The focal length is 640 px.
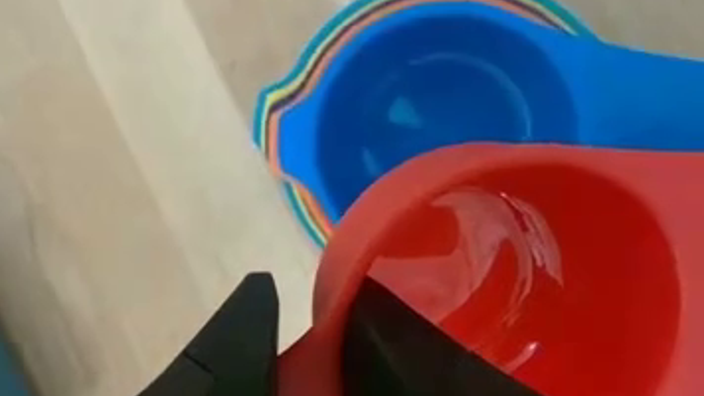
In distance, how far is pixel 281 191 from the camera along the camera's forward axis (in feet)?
0.763

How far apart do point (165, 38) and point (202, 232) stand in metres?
0.074

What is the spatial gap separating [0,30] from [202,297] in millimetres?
135

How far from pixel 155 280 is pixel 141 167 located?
45mm

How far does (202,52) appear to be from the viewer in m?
0.229

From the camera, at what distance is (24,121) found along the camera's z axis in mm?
244

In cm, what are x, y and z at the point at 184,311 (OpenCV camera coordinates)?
(-6.7, 4.5, 24.7)

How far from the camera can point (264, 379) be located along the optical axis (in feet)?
0.228

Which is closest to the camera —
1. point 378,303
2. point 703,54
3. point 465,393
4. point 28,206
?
point 465,393

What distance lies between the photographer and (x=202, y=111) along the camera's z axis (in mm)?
232

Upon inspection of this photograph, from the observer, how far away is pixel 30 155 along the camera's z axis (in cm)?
24.6

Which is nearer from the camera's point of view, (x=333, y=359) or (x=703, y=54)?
(x=333, y=359)

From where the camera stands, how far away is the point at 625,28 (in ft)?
0.684

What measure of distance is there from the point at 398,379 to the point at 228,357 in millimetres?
20

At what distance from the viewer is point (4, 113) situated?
0.803 feet

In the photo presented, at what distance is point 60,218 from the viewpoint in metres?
0.248

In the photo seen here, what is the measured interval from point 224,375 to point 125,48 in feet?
0.636

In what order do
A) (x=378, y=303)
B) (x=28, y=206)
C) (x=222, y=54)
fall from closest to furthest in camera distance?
(x=378, y=303), (x=222, y=54), (x=28, y=206)

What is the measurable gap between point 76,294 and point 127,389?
4.5 centimetres

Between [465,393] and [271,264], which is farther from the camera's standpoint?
[271,264]

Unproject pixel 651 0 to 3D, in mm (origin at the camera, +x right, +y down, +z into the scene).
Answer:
(88, -59, 206)

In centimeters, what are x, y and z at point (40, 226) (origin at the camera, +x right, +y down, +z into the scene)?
(-13.0, 1.2, 25.0)

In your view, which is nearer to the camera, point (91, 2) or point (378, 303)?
point (378, 303)
